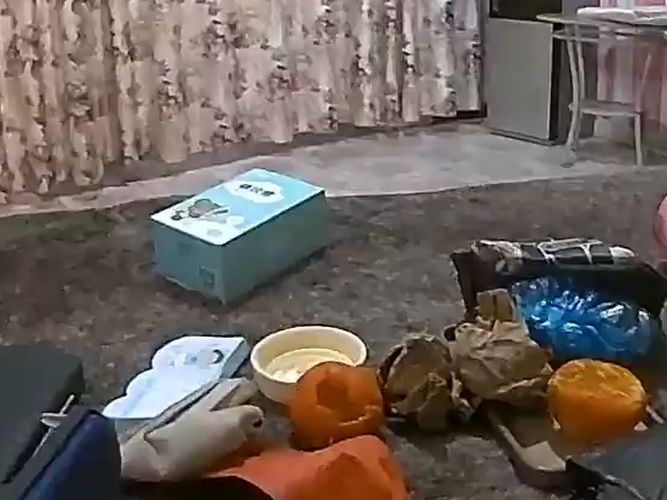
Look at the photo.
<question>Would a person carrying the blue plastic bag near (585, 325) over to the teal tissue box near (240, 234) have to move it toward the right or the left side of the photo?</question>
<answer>Left</answer>
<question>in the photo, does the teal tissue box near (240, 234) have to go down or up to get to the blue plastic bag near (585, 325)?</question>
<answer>Down</answer>
